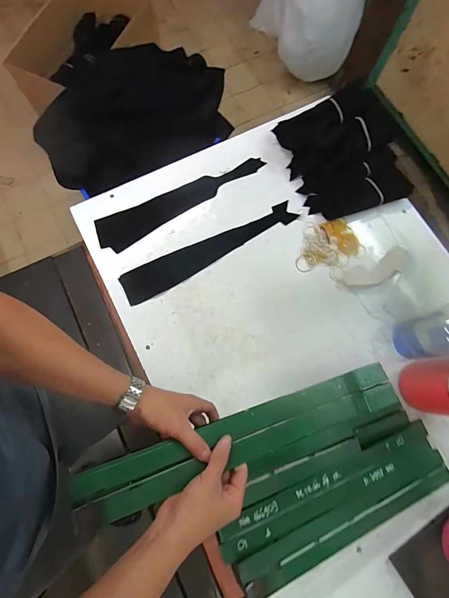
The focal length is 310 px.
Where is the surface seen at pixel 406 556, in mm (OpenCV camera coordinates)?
(377, 533, 651)

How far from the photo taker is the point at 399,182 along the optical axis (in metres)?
0.866

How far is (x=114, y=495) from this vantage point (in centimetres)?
40.9

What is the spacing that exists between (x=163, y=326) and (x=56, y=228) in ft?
4.063

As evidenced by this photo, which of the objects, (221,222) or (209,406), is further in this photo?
(221,222)

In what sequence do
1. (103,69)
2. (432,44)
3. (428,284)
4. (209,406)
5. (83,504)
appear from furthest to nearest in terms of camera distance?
1. (432,44)
2. (103,69)
3. (428,284)
4. (209,406)
5. (83,504)

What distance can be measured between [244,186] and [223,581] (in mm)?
1360

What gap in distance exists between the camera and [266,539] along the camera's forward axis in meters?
0.569

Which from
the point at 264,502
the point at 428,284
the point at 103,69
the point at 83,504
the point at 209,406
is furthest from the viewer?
the point at 103,69

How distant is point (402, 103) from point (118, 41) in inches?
57.97

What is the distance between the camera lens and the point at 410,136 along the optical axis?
1792 mm

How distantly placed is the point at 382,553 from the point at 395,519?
7.5cm

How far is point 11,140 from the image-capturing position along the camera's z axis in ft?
5.612

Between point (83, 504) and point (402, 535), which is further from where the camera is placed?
point (402, 535)

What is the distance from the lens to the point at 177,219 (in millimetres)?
837

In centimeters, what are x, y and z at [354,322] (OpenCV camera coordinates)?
(32.4, 6.0, 78.4)

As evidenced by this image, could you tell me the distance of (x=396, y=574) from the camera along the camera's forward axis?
2.113 ft

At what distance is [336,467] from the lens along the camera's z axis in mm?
628

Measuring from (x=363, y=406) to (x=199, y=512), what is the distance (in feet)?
0.938

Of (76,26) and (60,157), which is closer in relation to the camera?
(60,157)

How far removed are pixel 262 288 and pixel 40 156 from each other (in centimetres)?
149.4

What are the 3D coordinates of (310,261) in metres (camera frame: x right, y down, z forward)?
(0.227, -0.099, 0.830)

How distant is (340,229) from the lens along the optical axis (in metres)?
0.858
